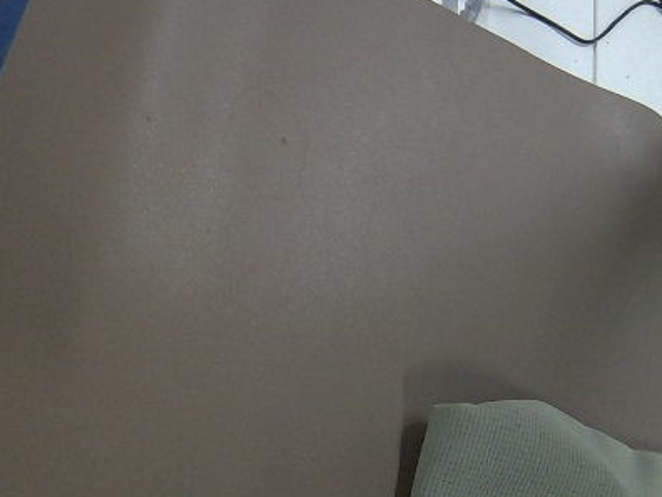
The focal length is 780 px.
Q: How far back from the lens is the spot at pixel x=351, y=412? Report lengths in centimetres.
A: Roughly 31.3 centimetres
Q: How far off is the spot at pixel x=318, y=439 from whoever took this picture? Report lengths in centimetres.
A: Roughly 30.1 centimetres
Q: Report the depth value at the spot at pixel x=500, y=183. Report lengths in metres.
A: Roughly 0.393 metres
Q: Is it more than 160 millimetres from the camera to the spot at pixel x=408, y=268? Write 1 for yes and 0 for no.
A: 1
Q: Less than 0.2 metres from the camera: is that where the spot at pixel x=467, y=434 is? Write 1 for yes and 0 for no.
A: 0
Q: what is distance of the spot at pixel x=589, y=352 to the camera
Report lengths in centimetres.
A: Roughly 38.8 centimetres
